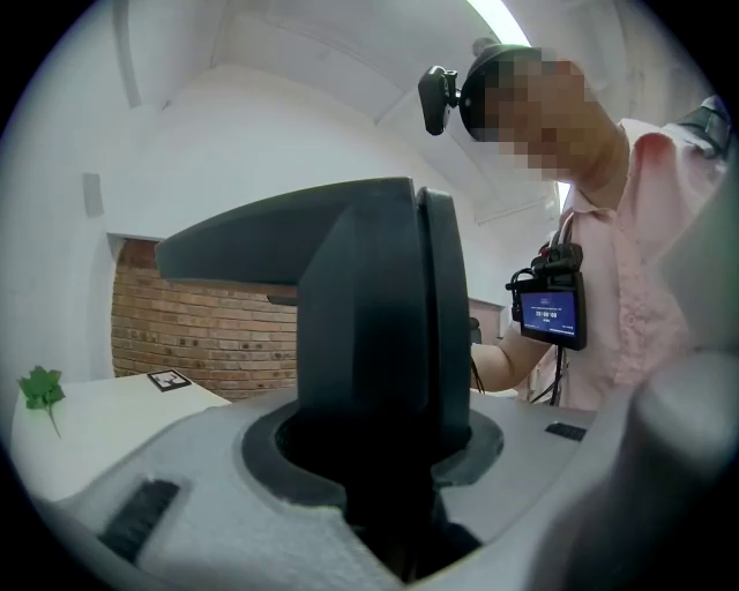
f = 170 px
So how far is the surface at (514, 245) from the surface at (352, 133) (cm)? 357.5 cm.
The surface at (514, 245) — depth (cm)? 289.9 cm.
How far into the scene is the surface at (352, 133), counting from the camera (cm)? 122.5 cm.
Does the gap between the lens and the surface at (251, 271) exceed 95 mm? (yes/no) No.
